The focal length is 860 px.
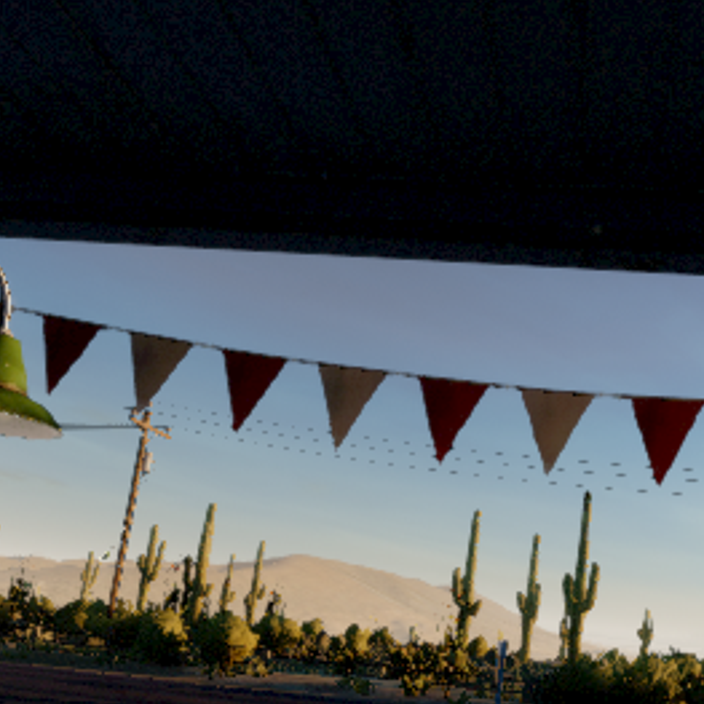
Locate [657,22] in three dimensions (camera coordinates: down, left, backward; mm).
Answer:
(-1144, -1095, -3092)

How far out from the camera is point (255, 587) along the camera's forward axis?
79.6m

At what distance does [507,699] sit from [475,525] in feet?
109

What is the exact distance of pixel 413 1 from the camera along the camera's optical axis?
10.8ft

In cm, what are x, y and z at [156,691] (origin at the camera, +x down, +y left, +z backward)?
(725, 404, -1817)

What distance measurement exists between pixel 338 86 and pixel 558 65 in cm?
94

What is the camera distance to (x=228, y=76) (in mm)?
3953

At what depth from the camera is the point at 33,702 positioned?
1455 centimetres

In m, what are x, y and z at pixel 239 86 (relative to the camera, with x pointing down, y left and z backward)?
(-1.09, 0.43, -4.01)

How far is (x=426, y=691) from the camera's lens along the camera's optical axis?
23.4 m

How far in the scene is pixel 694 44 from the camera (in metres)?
3.14

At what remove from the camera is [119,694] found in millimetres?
16849

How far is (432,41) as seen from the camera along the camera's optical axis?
11.3ft

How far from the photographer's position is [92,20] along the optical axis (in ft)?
12.5
